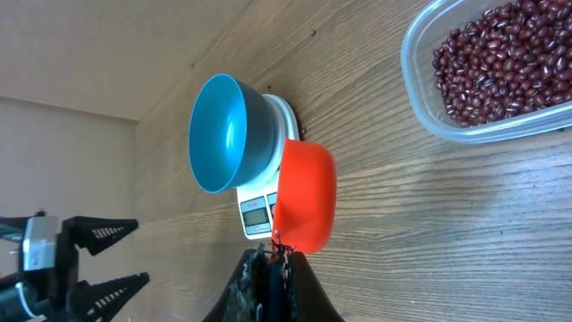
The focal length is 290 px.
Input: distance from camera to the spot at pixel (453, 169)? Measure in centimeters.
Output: 26.9 centimeters
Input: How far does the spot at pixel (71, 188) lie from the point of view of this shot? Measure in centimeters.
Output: 91.1 centimeters
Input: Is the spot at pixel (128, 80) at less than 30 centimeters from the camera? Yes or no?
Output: No
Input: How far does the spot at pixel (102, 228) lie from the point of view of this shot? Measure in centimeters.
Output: 38.7 centimeters
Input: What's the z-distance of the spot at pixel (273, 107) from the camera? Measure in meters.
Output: 0.407 meters
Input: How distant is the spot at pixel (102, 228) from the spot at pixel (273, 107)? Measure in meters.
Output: 0.283 meters
